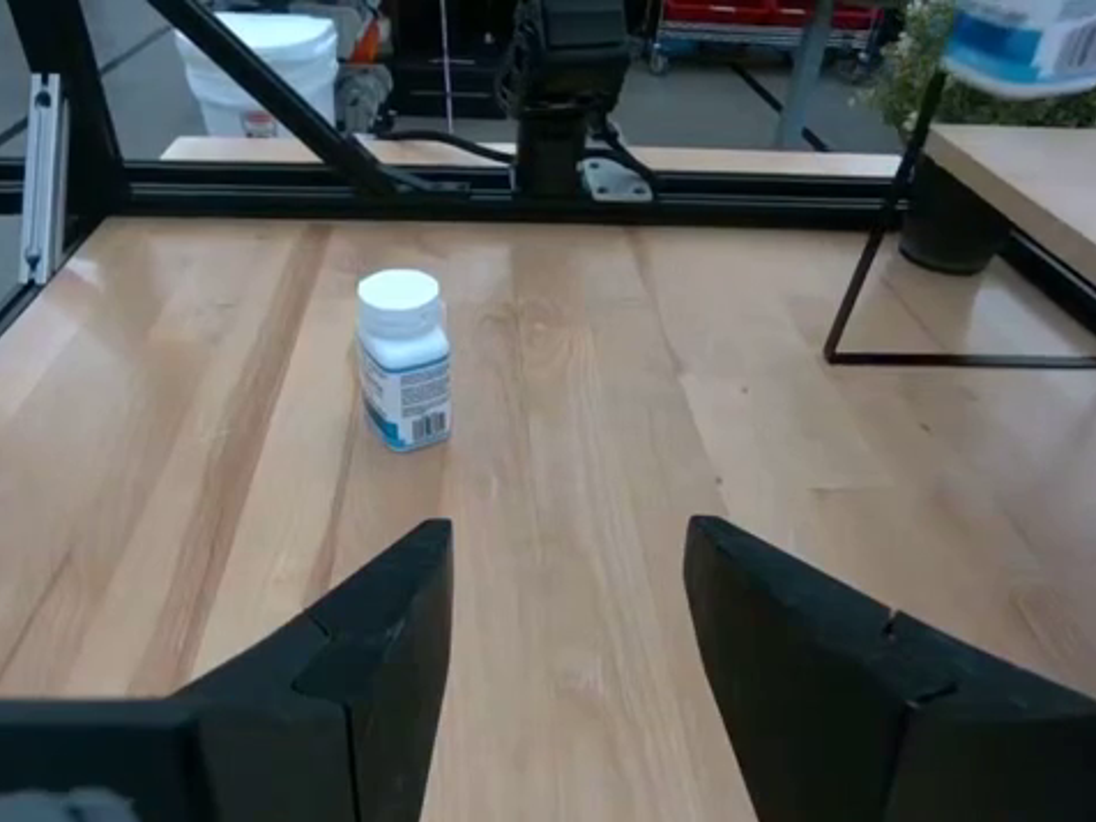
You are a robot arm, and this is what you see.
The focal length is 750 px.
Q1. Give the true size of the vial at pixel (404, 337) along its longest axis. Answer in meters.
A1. 0.092

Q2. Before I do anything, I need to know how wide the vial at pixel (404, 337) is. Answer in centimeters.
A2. 4.4

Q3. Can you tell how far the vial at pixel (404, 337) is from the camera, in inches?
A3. 14.3

